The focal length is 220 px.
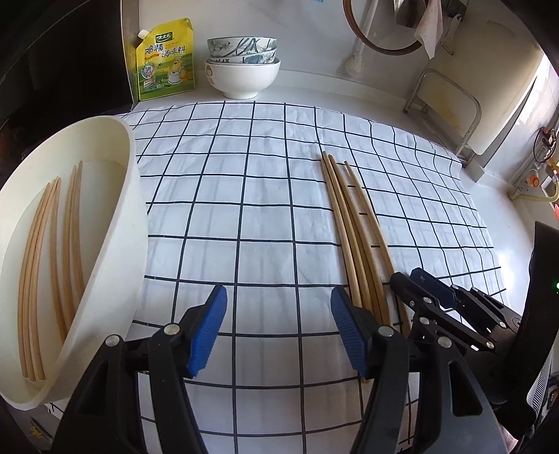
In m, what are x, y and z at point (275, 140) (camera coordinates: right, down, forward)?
(-0.005, -0.121, 0.259)

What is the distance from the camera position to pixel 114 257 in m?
0.083

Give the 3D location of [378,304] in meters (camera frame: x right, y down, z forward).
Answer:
(0.083, 0.058, 0.159)

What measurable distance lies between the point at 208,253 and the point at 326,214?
0.381 ft

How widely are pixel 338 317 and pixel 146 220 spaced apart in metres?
0.163

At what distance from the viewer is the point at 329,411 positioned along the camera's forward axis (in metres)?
0.112

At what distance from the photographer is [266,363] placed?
129mm

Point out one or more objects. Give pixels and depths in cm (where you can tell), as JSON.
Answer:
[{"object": "tray", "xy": [115, 210]}, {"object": "stacked bowls", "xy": [243, 66], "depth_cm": 24.9}, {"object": "pouch", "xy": [164, 59]}]

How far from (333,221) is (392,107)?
1.573ft

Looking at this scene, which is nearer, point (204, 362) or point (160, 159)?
point (204, 362)

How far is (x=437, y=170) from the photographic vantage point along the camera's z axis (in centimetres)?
30.2

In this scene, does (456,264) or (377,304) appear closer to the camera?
(377,304)

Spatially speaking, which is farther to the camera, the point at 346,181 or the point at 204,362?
the point at 346,181

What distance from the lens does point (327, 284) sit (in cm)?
16.7

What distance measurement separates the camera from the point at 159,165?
0.215 m

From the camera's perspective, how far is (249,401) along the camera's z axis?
11.2cm

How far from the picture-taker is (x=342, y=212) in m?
0.205

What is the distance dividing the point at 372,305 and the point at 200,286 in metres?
0.139
